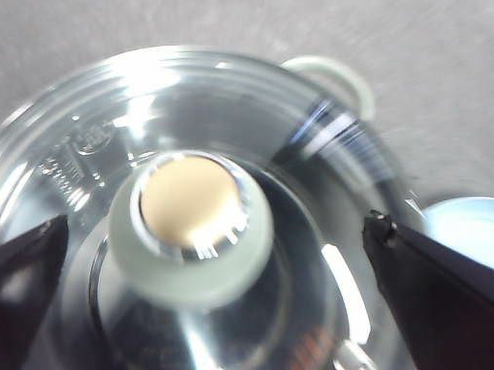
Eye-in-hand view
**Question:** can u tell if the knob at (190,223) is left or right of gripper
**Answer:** Should be left.

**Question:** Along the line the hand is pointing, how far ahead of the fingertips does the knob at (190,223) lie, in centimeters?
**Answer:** It's 3.2 centimeters.

